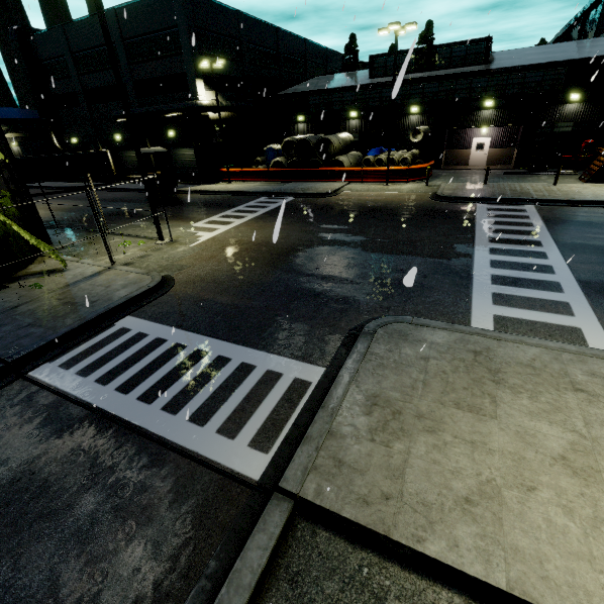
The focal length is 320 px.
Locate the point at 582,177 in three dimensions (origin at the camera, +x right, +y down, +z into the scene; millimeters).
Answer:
(20676, -9219, 24259)

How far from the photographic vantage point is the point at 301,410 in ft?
20.2

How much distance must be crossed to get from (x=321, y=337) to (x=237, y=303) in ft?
10.7

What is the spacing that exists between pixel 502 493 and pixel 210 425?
4709mm

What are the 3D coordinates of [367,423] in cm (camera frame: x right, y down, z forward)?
(111, 208, 557)

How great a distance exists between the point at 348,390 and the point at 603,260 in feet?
37.6

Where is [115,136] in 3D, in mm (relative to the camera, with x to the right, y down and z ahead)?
(-20970, -18532, 35749)

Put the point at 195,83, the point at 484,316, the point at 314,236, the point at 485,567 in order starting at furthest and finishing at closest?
the point at 195,83 → the point at 314,236 → the point at 484,316 → the point at 485,567

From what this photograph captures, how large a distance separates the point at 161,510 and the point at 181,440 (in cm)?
119

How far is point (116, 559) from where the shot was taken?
419cm

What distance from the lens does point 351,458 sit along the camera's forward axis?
5020 millimetres

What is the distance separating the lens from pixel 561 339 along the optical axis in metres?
7.74

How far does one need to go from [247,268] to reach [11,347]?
24.4 feet

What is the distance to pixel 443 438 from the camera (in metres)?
5.24

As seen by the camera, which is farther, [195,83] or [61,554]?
[195,83]

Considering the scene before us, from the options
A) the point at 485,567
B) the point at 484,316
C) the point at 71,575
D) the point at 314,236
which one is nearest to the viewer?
the point at 485,567

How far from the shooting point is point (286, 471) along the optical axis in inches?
191

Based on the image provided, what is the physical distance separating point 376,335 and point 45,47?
48.7 m

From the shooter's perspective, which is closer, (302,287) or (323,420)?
(323,420)

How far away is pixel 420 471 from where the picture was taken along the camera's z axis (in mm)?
4786

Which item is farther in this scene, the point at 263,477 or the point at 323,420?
the point at 323,420

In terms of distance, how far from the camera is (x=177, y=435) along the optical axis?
5857 millimetres

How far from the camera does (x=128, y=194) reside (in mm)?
30682
